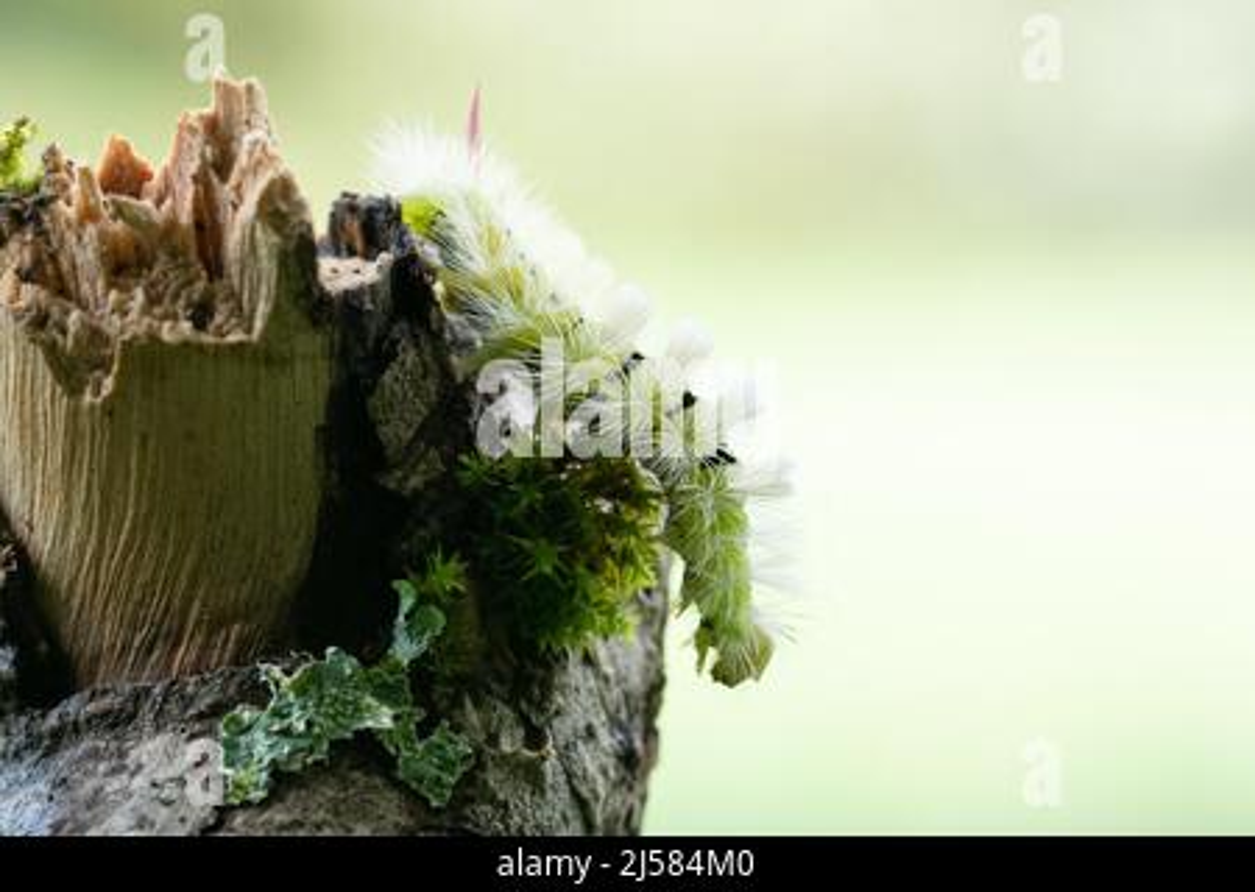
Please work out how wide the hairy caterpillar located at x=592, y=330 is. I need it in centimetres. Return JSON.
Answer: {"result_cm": 1.3}
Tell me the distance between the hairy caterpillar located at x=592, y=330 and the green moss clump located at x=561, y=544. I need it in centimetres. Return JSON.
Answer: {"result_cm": 1.4}
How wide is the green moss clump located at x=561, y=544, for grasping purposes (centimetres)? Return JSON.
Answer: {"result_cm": 1.3}
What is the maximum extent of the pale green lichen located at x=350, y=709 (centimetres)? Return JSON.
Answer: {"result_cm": 1.8}
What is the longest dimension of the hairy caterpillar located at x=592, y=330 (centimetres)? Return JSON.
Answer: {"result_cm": 4.1}
